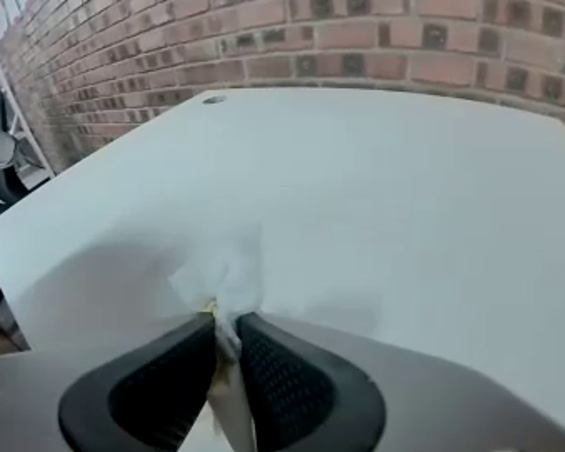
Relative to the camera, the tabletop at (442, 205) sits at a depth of 21.5 cm.
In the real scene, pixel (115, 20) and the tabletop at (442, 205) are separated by 94.7 cm, point to point.
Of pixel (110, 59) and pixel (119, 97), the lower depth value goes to pixel (110, 59).
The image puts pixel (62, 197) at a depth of 25.5 cm.
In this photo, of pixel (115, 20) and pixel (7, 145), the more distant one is pixel (115, 20).
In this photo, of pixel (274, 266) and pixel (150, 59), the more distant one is pixel (150, 59).
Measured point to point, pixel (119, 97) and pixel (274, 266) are 96.4 cm apart.
